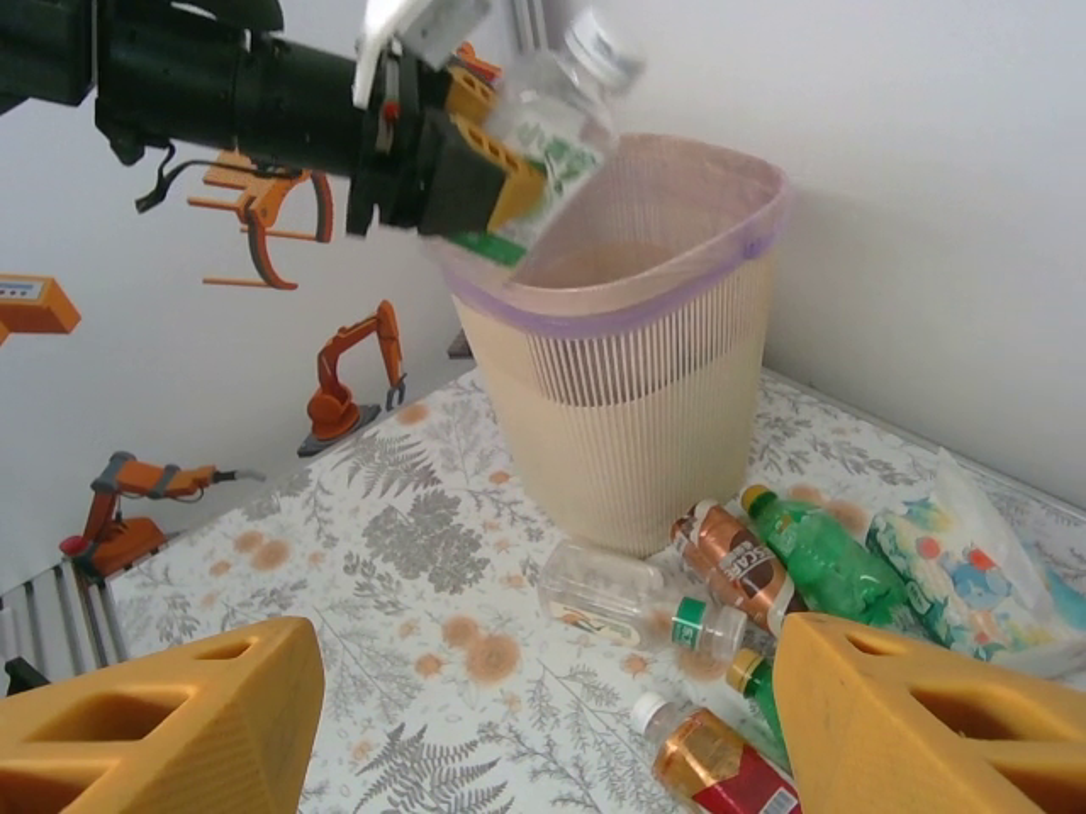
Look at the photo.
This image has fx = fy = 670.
**If the orange bottle at (706, 763) were dragged vertically to the bottom of the photo, would the bottom-left quarter contain it?
A: no B: yes**
A

**From the viewpoint of someone looking out from the camera, is the brown bottle at (744, 575) on their left or right?
A: right B: left**
A

**Suppose a fan blew on the orange bottle at (706, 763) from the side that faces away from the centre of the picture. Which way would it get pushed, left or right?
A: left B: right**
A

